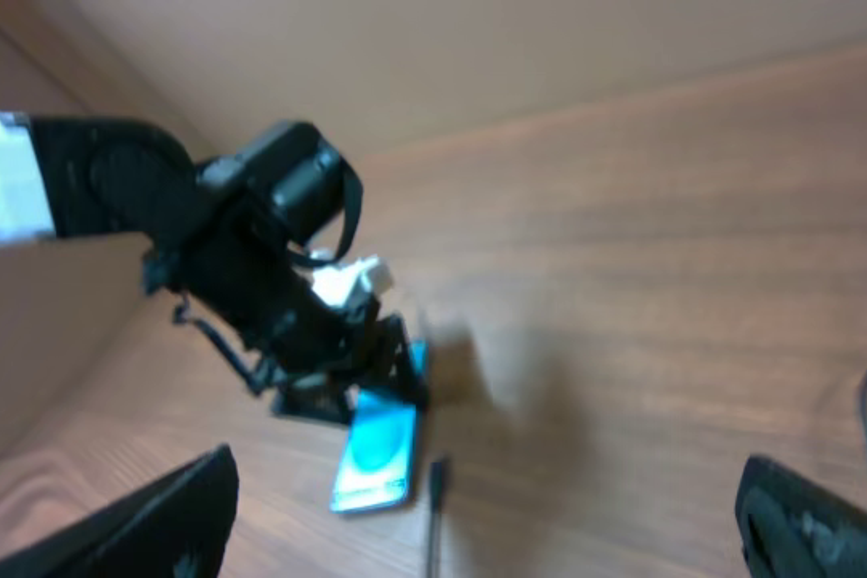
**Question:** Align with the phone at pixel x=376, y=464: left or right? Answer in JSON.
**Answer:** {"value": "left"}

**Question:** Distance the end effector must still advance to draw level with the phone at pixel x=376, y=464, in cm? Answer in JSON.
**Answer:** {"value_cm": 22.3}

